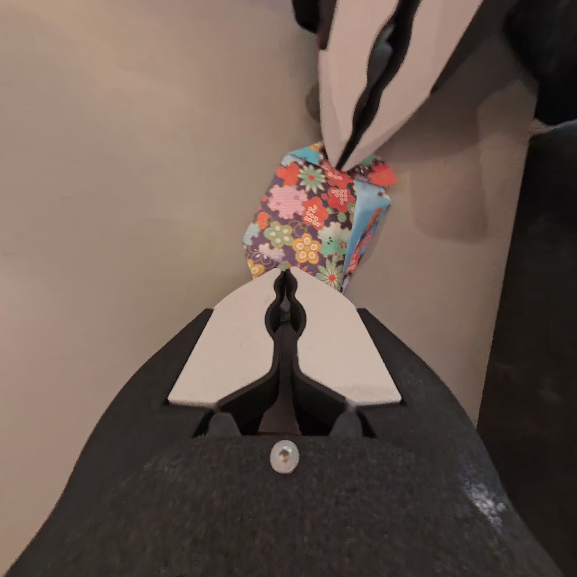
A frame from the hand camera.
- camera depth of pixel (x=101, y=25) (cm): 16.7
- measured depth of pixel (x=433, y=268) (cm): 15.5
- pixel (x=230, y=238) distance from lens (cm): 15.0
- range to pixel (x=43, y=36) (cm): 16.2
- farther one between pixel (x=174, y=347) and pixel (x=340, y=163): pixel (x=340, y=163)
